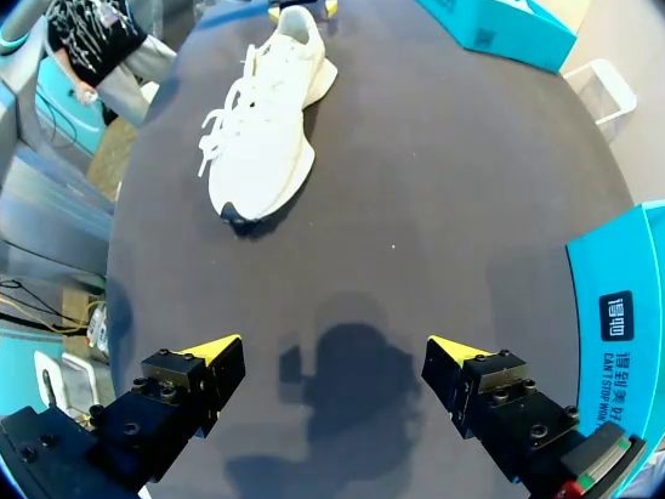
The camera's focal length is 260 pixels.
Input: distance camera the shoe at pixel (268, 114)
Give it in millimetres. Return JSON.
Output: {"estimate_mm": 229}
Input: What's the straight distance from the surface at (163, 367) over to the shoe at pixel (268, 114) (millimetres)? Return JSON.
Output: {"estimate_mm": 241}
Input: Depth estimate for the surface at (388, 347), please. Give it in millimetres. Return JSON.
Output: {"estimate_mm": 225}
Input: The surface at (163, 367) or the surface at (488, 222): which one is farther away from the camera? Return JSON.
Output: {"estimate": "surface at (488, 222)"}
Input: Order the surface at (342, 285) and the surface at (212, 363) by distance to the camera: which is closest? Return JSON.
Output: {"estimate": "surface at (212, 363)"}
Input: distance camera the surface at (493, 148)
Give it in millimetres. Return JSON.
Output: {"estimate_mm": 273}
